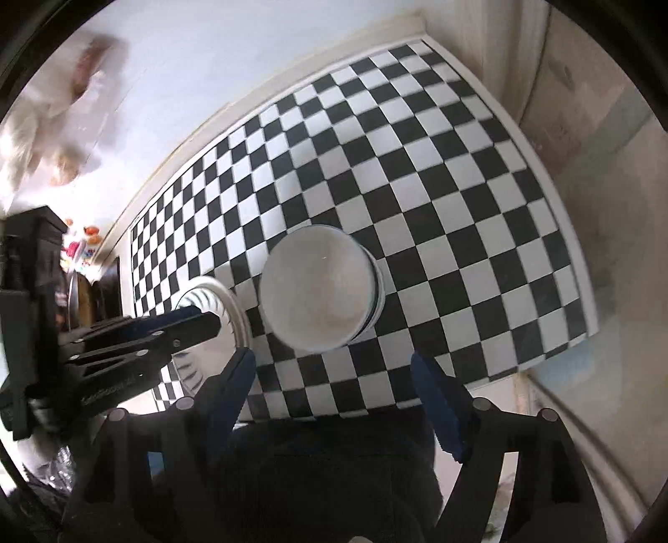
Q: Tell me if point (x=281, y=327) is beyond 10 cm from the camera. Answer yes or no.
A: yes
Q: What's nearer the camera in this picture, point (x=517, y=176) or point (x=320, y=203)?
A: point (x=517, y=176)
Q: Depth reading at point (x=461, y=289)? Round it.
A: around 26 cm
Q: How far off is point (x=350, y=116) from whoever took this picture? Round it.
A: around 32 cm
Q: If I'm looking through this camera, how far away is point (x=520, y=369)? Round it.
A: around 23 cm
Q: What's the distance to point (x=197, y=262) from the camera position? Round it.
A: around 42 cm
